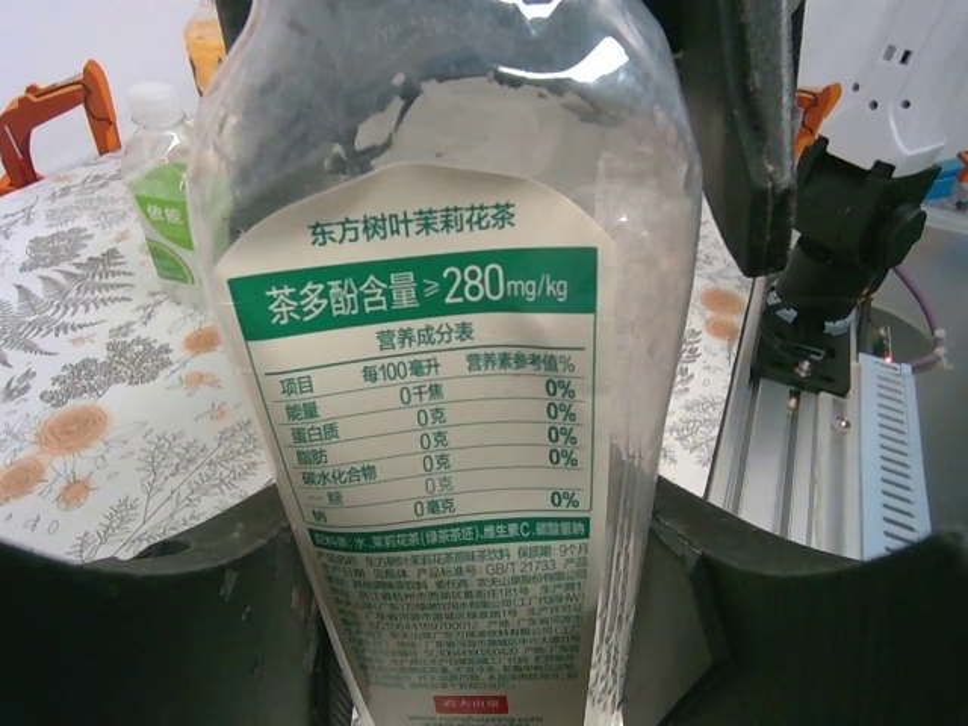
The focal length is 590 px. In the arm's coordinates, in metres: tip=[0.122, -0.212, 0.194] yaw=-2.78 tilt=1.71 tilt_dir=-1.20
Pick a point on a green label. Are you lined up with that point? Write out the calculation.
Green label: at (304, 301)
Going straight down, the gripper lands at: (468, 704)
Offset right in the picture ~ -0.022 m
Offset up in the picture ~ -0.049 m (measured in the arm's xy plane; from this camera angle, the point appears above the landing spot)
Picture right, in the arm's axes = (cos(yaw), sin(yaw)) = (cos(-2.78), sin(-2.78)) = (-0.935, -0.354)
Picture up, in the arm's axes = (-sin(yaw), cos(yaw)) = (0.354, -0.935)
Move = offset right * picture right + offset up * picture up = -0.022 * (-0.935, -0.354) + (-0.049) * (0.354, -0.935) = (0.003, 0.054) m
Goal = tip + move = (0.122, -0.212) + (0.003, 0.054) = (0.125, -0.158) m
Length of the move = sqrt(0.003**2 + 0.054**2) = 0.054 m
Lined up (within 0.02 m)? 0.054 >= 0.02, so no
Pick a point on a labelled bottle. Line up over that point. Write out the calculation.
Labelled bottle: at (156, 152)
Going straight down, the gripper lands at: (468, 704)
Offset right in the picture ~ -0.223 m
Offset up in the picture ~ 0.291 m
Picture right, in the arm's axes = (cos(yaw), sin(yaw)) = (cos(-2.78), sin(-2.78)) = (-0.935, -0.354)
Picture up, in the arm's axes = (-sin(yaw), cos(yaw)) = (0.354, -0.935)
Move = offset right * picture right + offset up * picture up = -0.223 * (-0.935, -0.354) + 0.291 * (0.354, -0.935) = (0.312, -0.193) m
Goal = tip + move = (0.122, -0.212) + (0.312, -0.193) = (0.434, -0.405) m
Length of the move = sqrt(0.312**2 + (-0.193)**2) = 0.367 m
Lined up already (within 0.02 m)? 0.367 >= 0.02, so no
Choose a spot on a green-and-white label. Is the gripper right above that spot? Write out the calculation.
Green-and-white label: at (418, 313)
Going straight down, the gripper lands at: (468, 704)
Offset right in the picture ~ -0.009 m
Offset up in the picture ~ -0.049 m (measured in the arm's xy plane; from this camera angle, the point appears above the landing spot)
Picture right, in the arm's axes = (cos(yaw), sin(yaw)) = (cos(-2.78), sin(-2.78)) = (-0.935, -0.354)
Picture up, in the arm's axes = (-sin(yaw), cos(yaw)) = (0.354, -0.935)
Move = offset right * picture right + offset up * picture up = -0.009 * (-0.935, -0.354) + (-0.049) * (0.354, -0.935) = (-0.009, 0.049) m
Goal = tip + move = (0.122, -0.212) + (-0.009, 0.049) = (0.113, -0.163) m
Length of the move = sqrt((-0.009)**2 + 0.049**2) = 0.050 m
Lined up (within 0.02 m)? 0.050 >= 0.02, so no
